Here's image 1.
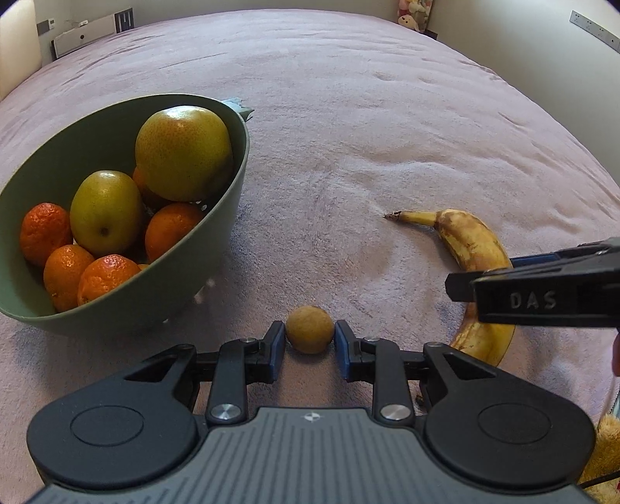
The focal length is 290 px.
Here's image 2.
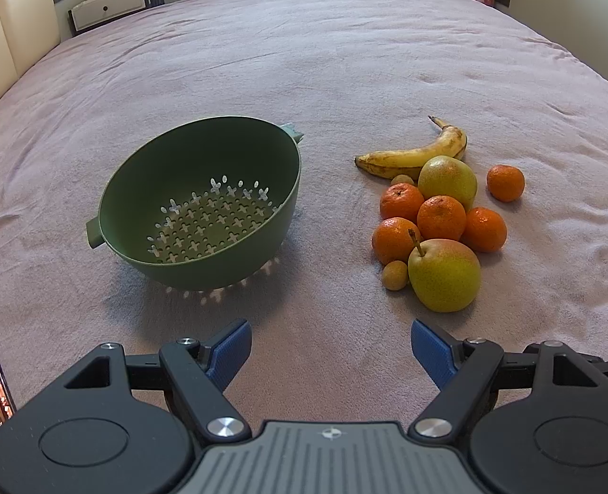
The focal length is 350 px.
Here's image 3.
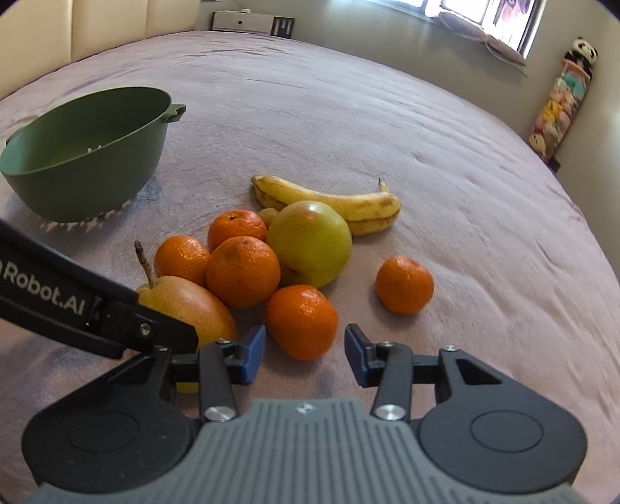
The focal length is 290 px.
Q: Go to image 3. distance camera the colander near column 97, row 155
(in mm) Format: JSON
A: {"result_mm": 166}
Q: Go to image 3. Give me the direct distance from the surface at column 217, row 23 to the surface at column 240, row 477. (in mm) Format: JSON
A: {"result_mm": 2339}
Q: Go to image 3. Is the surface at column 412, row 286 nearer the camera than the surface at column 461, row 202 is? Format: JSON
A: {"result": true}
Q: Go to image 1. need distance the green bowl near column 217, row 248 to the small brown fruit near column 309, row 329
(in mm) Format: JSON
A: {"result_mm": 60}
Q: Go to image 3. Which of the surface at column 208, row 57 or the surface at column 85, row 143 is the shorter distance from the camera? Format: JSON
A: {"result": "surface at column 85, row 143"}
